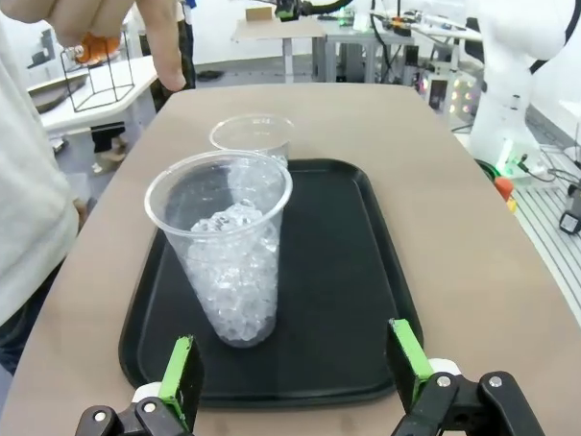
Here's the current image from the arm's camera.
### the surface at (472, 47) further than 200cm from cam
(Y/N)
Y.

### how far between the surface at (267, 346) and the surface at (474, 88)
Approximately 284.7cm.

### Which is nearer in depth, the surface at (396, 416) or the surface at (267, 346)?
The surface at (396, 416).

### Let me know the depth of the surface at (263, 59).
Approximately 372.8cm.

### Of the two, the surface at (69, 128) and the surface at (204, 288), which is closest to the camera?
The surface at (204, 288).

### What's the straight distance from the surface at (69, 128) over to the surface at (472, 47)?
Approximately 313.1cm.

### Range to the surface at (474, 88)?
Approximately 240.4cm.

